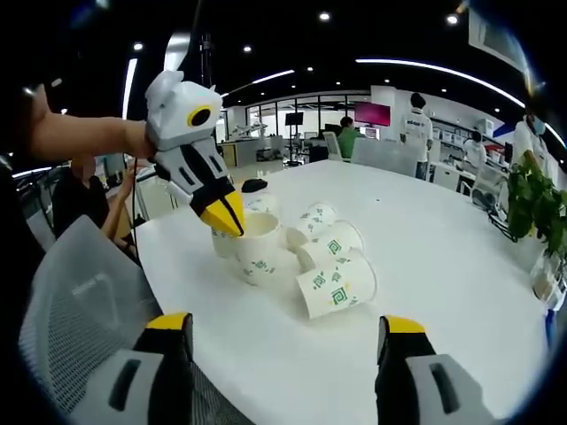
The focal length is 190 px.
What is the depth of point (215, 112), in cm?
16.3
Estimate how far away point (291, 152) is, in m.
4.723
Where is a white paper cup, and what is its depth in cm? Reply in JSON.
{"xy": [264, 203], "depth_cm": 38.0}
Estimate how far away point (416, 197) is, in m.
0.593
